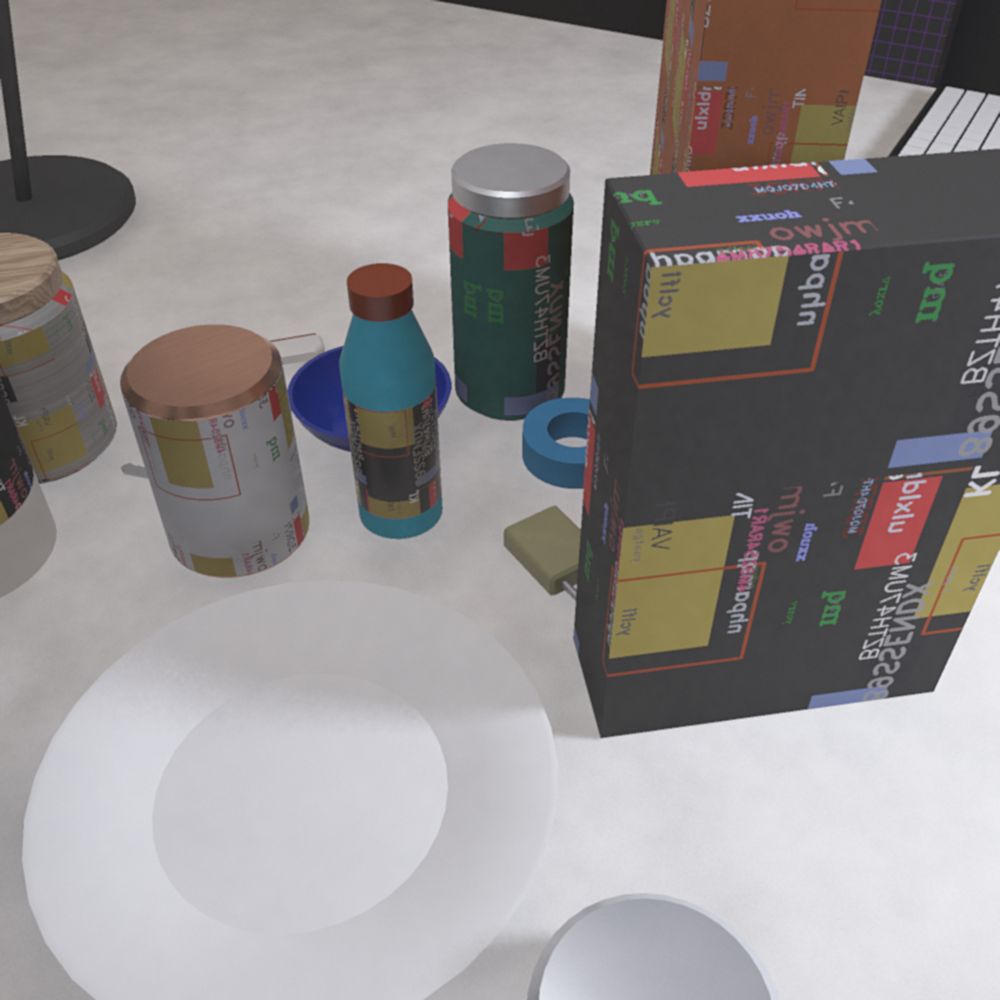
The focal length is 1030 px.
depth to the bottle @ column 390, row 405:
48.6 cm
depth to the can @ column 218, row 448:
46.5 cm
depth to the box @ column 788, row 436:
34.8 cm
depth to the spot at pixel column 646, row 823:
42.3 cm
